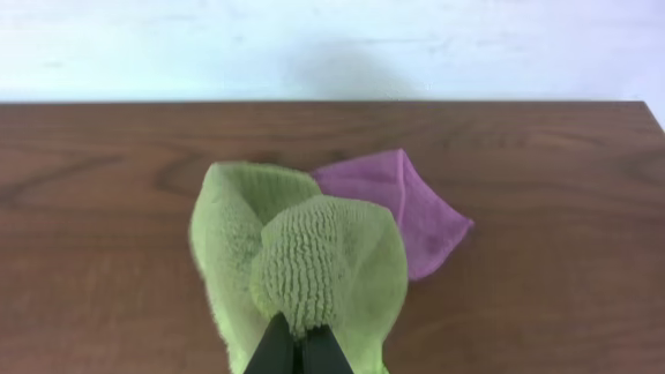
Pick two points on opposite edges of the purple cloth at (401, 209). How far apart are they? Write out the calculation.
Actual size ≈ 11.7 cm
Opposite edges: (351, 159), (447, 255)
Size in pixels = √((447 − 351)² + (255 − 159)²) = 136 px
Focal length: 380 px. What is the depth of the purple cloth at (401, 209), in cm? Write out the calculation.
Distance = focal length × actual size / size in pixels = 380 × 11.7 / 136 = 32.7 cm
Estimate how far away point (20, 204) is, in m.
0.32
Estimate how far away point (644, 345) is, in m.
0.31
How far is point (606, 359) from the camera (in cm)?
30.1
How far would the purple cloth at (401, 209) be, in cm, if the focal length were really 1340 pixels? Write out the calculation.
Distance = focal length × actual size / size in pixels = 1340 × 11.7 / 136 = 115.3 cm
